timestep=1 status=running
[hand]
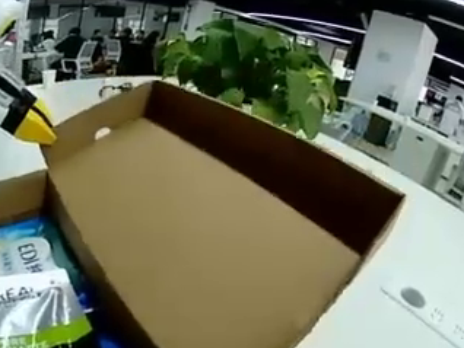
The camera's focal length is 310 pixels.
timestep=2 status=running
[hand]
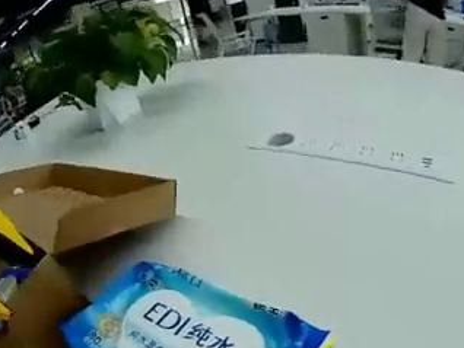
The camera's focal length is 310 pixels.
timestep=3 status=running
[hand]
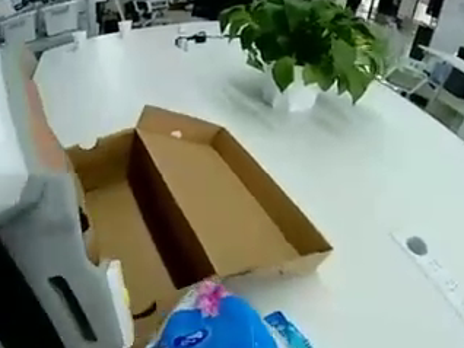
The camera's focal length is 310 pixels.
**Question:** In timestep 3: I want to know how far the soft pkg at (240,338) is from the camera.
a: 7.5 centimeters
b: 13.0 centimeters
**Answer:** b

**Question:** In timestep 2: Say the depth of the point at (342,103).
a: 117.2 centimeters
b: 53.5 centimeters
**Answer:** b

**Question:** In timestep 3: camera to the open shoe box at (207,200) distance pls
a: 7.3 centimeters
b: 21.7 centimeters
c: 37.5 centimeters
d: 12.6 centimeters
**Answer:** c

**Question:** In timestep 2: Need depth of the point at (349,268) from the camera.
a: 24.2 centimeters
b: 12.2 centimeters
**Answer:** a

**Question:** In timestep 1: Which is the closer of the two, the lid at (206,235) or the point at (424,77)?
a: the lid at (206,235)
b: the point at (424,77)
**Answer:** a

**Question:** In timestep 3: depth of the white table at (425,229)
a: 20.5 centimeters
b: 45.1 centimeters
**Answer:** b

